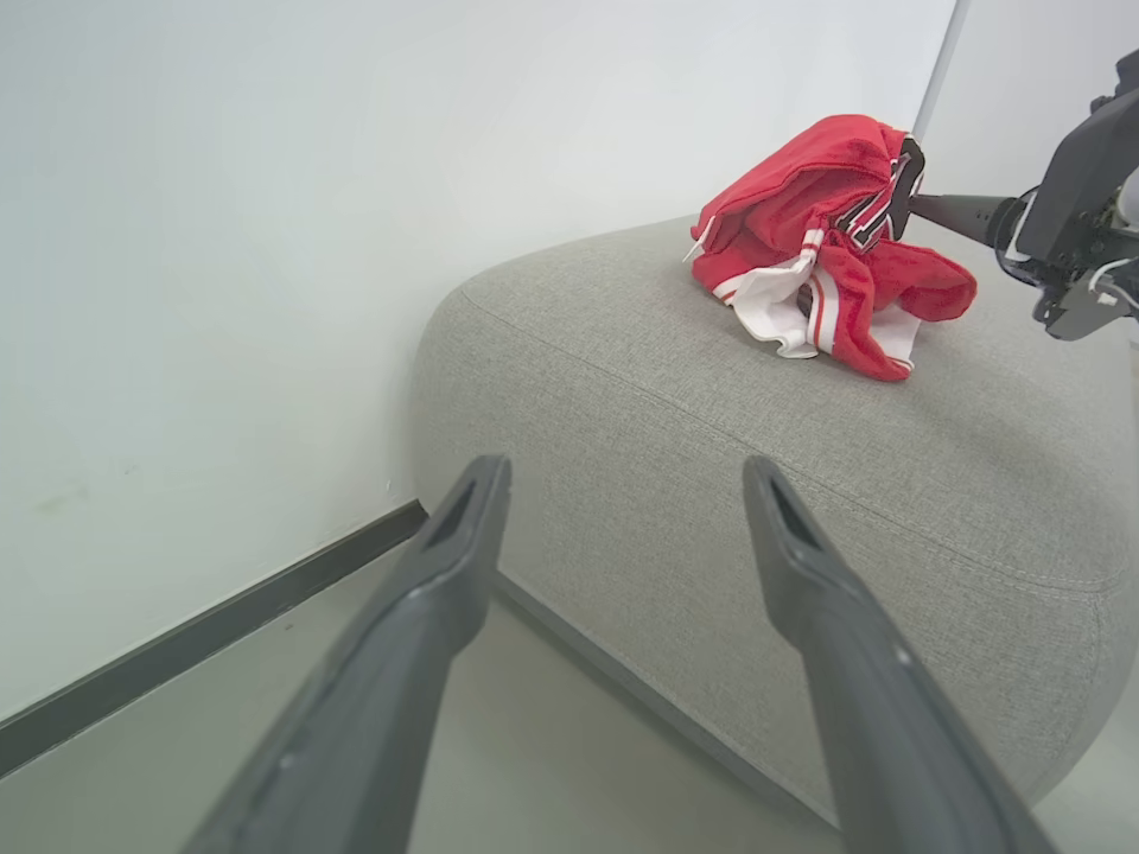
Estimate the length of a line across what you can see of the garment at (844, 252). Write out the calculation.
Physical size ≈ 14.3 cm
Edge pixels: (758, 339), (915, 182)
Size in the image = √((915 − 758)² + (339 − 182)²) = 222 px
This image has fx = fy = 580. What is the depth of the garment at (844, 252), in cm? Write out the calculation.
Distance = focal length × physical size / size in the image = 580 × 14.3 / 222 = 37.4 cm
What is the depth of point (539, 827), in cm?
45.7
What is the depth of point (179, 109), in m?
0.332
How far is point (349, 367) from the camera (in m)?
0.515
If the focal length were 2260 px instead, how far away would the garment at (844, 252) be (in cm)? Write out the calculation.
Distance = focal length × physical size / size in the image = 2260 × 14.3 / 222 = 145.6 cm
